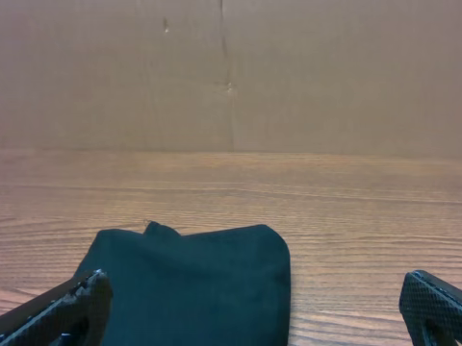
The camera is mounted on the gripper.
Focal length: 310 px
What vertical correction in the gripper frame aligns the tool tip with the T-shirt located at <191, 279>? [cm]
12.1cm down

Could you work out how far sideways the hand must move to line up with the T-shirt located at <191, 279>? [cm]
5.5cm left

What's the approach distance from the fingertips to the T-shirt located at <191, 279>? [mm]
approx. 129mm

